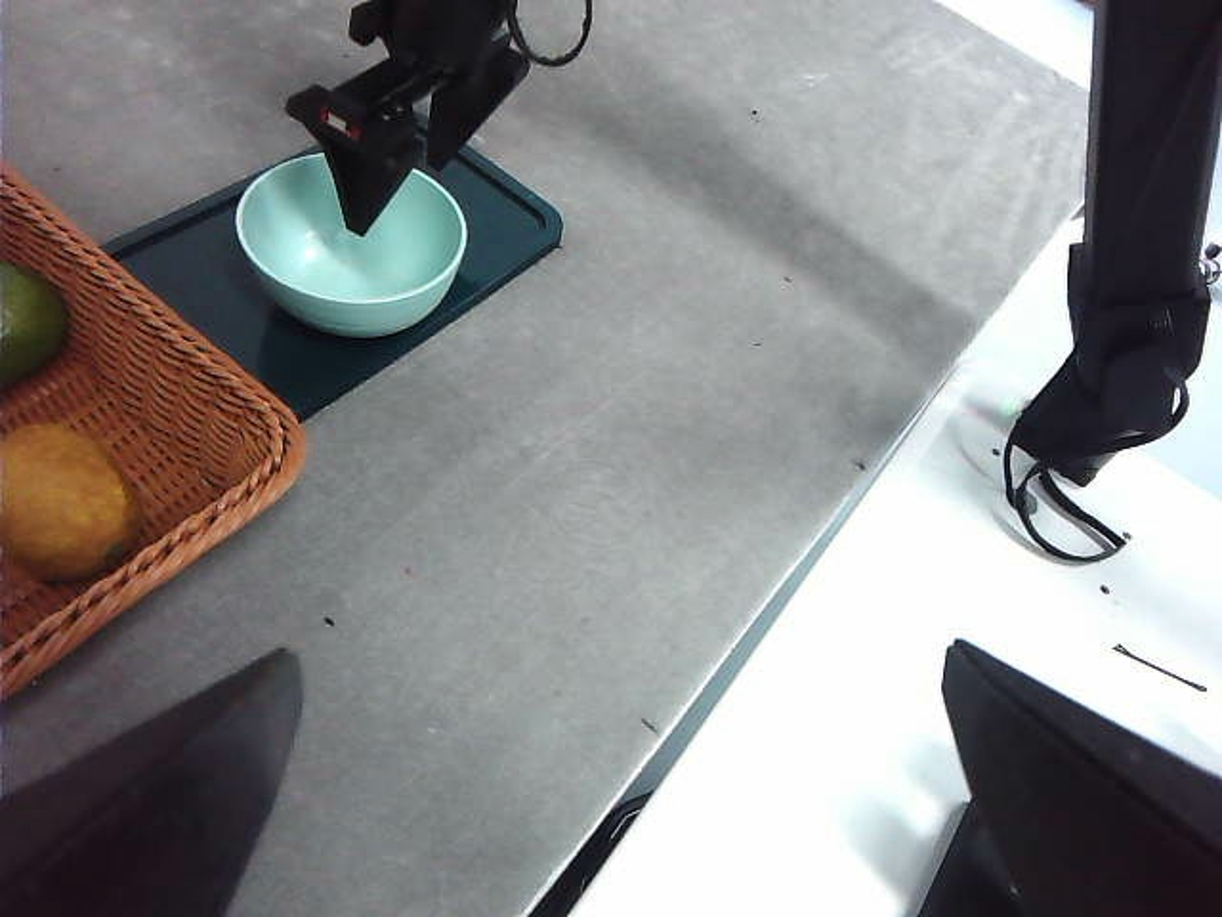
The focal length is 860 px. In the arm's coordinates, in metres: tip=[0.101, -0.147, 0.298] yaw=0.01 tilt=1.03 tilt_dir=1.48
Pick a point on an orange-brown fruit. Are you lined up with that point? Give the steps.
Orange-brown fruit: at (58, 501)
Going straight down, the gripper lands: below the picture
Error right in the picture ≈ -0.200 m
Error up in the picture ≈ 0.154 m
Picture right, in the arm's axes = (cos(yaw), sin(yaw)) = (cos(0.01), sin(0.01)) = (1.000, 0.010)
Picture up, in the arm's axes = (-sin(yaw), cos(yaw)) = (-0.010, 1.000)
Move = error right · picture right + error up · picture up = -0.200 · (1.000, 0.010) + 0.154 · (-0.010, 1.000) = (-0.202, 0.152) m
Goal = tip + move = (0.101, -0.147) + (-0.202, 0.152) = (-0.101, 0.005) m
Distance to move = √((-0.202)² + 0.152²) = 0.253 m
Lined up (within 0.02 m)? 0.253 ≥ 0.02, so no
